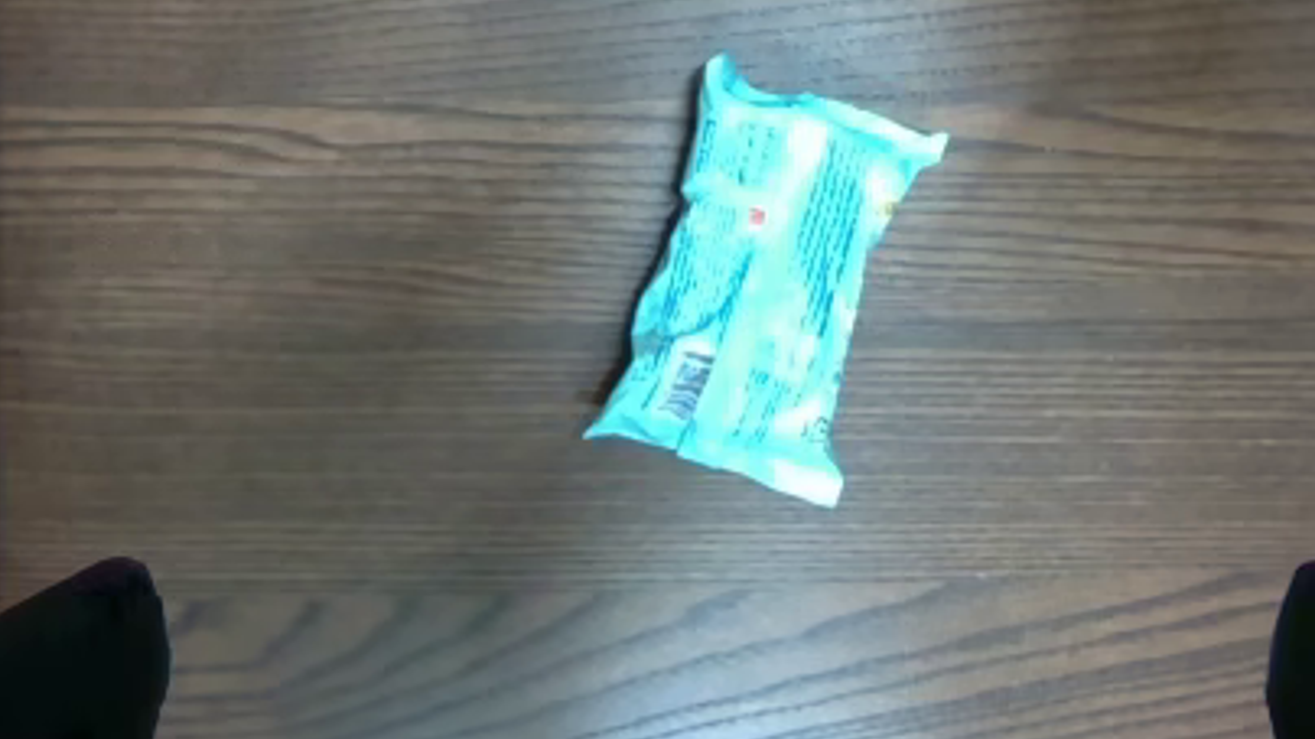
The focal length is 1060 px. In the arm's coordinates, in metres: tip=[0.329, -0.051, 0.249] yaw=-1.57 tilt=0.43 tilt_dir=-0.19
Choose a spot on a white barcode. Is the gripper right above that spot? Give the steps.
White barcode: at (691, 372)
Where the gripper would land: (629, 329)
Error right in the picture ≈ 0.019 m
Error up in the picture ≈ -0.013 m
Picture right, in the arm's axes = (cos(yaw), sin(yaw)) = (cos(-1.57), sin(-1.57)) = (0.001, -1.000)
Picture up, in the arm's axes = (-sin(yaw), cos(yaw)) = (1.000, 0.001)
Move = error right × picture right + error up × picture up = 0.019 × (0.001, -1.000) + (-0.013) × (1.000, 0.001) = (-0.013, -0.019) m
Target = tip + move = (0.329, -0.051) + (-0.013, -0.019) = (0.316, -0.070) m
Distance to move = √((-0.013)² + (-0.019)²) = 0.023 m
Lined up (within 0.02 m)? 0.023 ≥ 0.02, so no
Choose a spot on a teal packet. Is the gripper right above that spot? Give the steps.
Teal packet: at (802, 174)
Where the gripper would land: (629, 329)
Error right in the picture ≈ 0.052 m
Error up in the picture ≈ 0.049 m
Picture right, in the arm's axes = (cos(yaw), sin(yaw)) = (cos(-1.57), sin(-1.57)) = (0.001, -1.000)
Picture up, in the arm's axes = (-sin(yaw), cos(yaw)) = (1.000, 0.001)
Move = error right × picture right + error up × picture up = 0.052 × (0.001, -1.000) + 0.049 × (1.000, 0.001) = (0.049, -0.052) m
Target = tip + move = (0.329, -0.051) + (0.049, -0.052) = (0.378, -0.103) m
Distance to move = √(0.049² + (-0.052)²) = 0.071 m
Lined up (within 0.02 m)? 0.071 ≥ 0.02, so no
